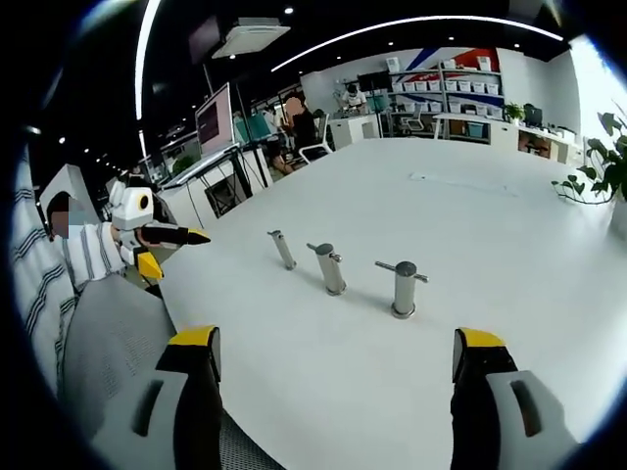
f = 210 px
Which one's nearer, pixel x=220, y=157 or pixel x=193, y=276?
pixel x=193, y=276

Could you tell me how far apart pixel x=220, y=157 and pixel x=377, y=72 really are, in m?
3.770

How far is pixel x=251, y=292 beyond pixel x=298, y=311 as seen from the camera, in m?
0.045

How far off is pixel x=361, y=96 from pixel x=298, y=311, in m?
4.618

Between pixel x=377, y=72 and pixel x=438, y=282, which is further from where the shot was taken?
pixel x=377, y=72

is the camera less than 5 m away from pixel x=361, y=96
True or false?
true

